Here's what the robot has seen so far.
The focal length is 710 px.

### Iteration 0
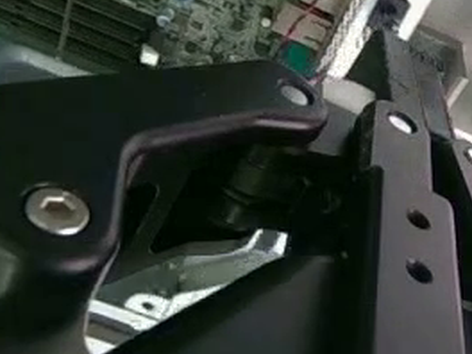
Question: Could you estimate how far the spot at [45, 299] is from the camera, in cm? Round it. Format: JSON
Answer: {"value_cm": 7}

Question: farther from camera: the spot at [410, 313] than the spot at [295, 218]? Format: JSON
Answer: {"value": false}

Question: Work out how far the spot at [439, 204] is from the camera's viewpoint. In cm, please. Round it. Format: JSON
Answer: {"value_cm": 10}

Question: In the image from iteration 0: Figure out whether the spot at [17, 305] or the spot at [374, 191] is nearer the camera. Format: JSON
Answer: {"value": "spot at [17, 305]"}

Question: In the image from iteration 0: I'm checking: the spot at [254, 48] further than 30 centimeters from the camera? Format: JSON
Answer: {"value": true}


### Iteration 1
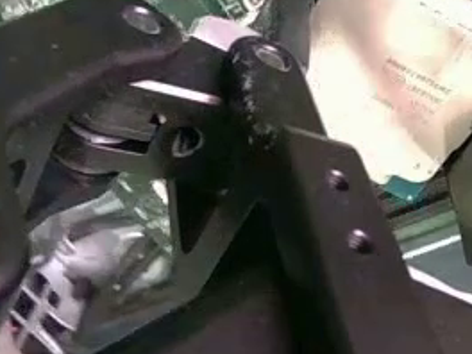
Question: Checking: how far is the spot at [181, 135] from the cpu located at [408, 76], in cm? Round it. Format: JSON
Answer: {"value_cm": 5}


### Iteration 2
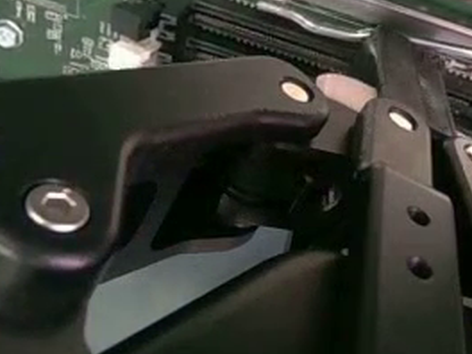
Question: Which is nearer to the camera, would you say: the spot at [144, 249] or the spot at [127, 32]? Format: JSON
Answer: {"value": "spot at [144, 249]"}

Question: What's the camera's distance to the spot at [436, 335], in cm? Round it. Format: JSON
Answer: {"value_cm": 8}


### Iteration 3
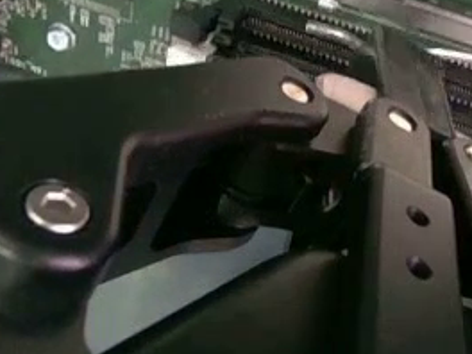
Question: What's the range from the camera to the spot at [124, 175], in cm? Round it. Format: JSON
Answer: {"value_cm": 8}

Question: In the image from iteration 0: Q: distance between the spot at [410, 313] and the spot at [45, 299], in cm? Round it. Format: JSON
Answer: {"value_cm": 4}

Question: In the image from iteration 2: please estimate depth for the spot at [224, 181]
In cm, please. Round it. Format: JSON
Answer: {"value_cm": 11}

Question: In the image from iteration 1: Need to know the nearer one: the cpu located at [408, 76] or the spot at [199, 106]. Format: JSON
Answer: {"value": "spot at [199, 106]"}

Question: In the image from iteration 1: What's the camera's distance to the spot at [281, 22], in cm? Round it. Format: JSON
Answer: {"value_cm": 13}

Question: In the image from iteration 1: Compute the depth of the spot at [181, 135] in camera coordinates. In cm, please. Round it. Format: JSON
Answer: {"value_cm": 11}

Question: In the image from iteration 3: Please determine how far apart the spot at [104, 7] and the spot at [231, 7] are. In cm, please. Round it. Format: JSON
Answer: {"value_cm": 4}

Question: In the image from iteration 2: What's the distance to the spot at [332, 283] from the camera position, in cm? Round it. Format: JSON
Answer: {"value_cm": 9}

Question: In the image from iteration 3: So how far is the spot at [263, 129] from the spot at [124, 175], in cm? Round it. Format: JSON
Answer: {"value_cm": 3}

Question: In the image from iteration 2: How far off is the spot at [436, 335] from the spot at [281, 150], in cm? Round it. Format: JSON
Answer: {"value_cm": 4}

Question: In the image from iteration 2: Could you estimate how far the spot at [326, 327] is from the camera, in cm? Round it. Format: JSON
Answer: {"value_cm": 8}

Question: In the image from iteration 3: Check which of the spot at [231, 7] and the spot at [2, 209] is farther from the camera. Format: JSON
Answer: {"value": "spot at [231, 7]"}

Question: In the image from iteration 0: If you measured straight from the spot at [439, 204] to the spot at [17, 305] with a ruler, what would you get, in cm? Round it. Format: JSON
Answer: {"value_cm": 6}

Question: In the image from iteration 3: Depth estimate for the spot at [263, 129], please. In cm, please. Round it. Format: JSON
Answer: {"value_cm": 10}

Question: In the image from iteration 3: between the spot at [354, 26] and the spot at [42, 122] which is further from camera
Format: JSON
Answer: {"value": "spot at [354, 26]"}

